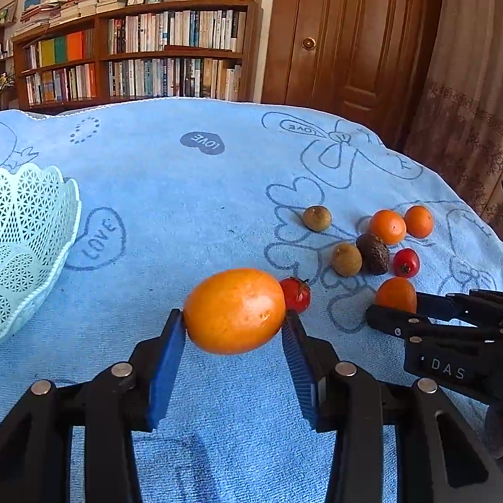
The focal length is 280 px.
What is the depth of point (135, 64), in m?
1.183
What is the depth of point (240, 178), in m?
0.322
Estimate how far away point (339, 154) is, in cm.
40.7
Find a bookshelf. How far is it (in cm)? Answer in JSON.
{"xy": [144, 58], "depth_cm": 115.8}
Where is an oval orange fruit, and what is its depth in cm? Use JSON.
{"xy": [235, 308], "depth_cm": 10.6}
